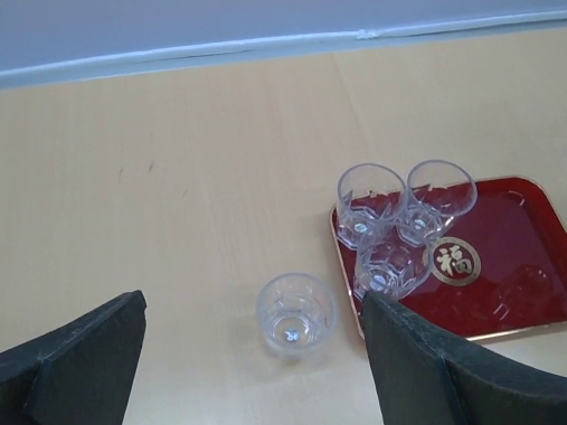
Where would you grab the tray near x=509, y=274, its left or right side, to pull it in toward the middle of the image? left
Which border of the frame, left or right, lies nearest the tray near x=509, y=274? right
